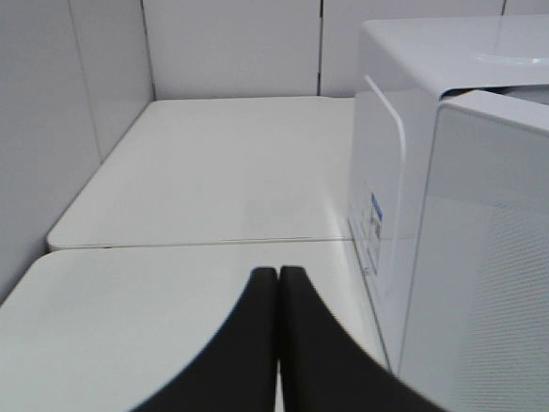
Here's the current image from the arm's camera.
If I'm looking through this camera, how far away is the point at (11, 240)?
20.3 inches.
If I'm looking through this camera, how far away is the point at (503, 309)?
9.9 inches.
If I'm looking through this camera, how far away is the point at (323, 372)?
2.9 inches.
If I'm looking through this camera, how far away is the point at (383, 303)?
15.7 inches.
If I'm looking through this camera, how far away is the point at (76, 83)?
26.0 inches.
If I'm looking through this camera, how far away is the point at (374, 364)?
3.1 inches.
